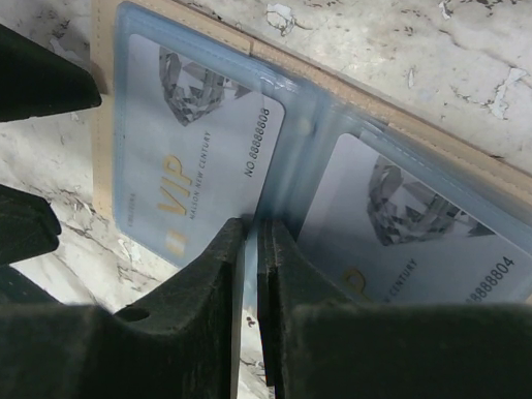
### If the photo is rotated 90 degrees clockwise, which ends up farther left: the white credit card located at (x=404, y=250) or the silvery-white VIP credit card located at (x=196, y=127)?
The white credit card.

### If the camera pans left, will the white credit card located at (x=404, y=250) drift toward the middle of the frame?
No.

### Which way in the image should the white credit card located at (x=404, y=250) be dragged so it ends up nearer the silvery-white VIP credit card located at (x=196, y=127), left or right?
Left.

